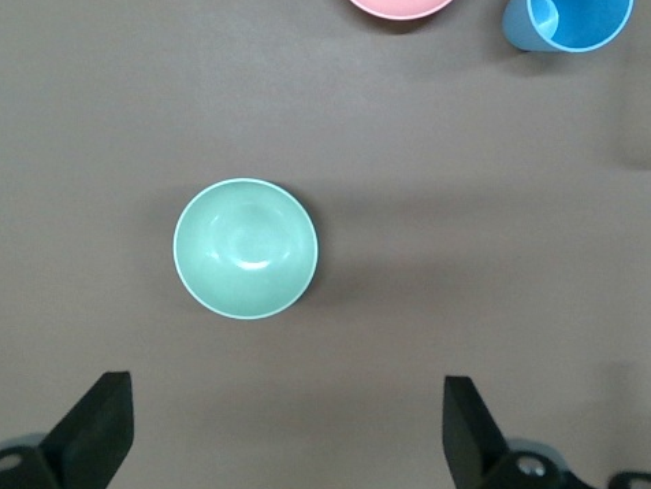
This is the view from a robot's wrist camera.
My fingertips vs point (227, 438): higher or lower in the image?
higher

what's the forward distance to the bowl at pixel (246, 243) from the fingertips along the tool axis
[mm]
382 mm

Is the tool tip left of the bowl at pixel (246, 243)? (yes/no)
no

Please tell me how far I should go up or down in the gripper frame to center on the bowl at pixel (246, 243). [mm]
35 mm down

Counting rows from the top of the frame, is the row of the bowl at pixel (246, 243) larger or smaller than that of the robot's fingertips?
smaller

